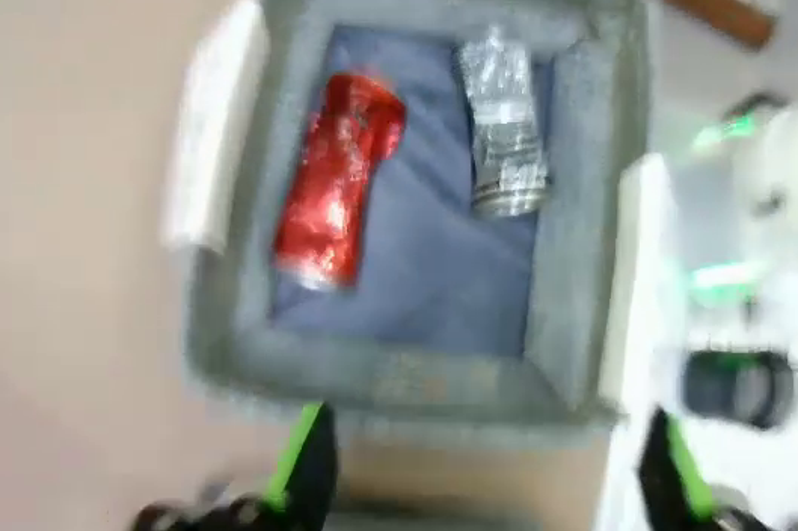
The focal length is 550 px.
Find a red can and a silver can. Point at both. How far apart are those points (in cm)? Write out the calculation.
Red can: at (337, 180), depth ≈ 29.2 cm
Silver can: at (506, 122), depth ≈ 32.9 cm
Gap across the image ≈ 10.6 cm
Depth gap = 32.9 - 29.2 = 3.7 cm
Total distance = √(gap across the image² + depth gap²) = √(10.6² + 3.7²) = 11.2 cm
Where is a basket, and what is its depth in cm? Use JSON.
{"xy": [418, 379], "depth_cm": 31.6}
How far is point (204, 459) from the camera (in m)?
0.314
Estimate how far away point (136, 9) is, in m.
0.330
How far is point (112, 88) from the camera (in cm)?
32.3
